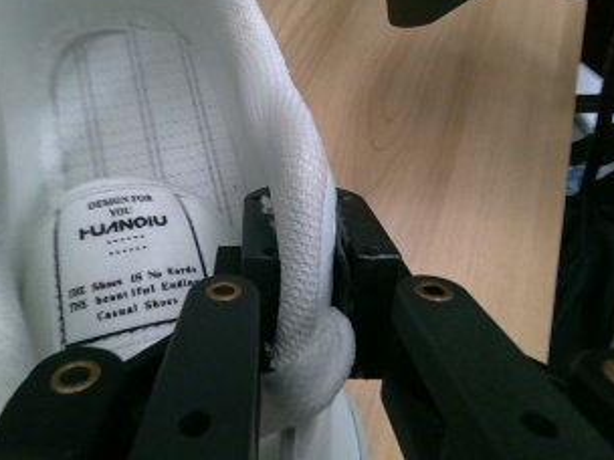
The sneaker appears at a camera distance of 14 centimeters.
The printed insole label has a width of 4 centimeters.
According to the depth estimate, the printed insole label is 11 centimeters from the camera.
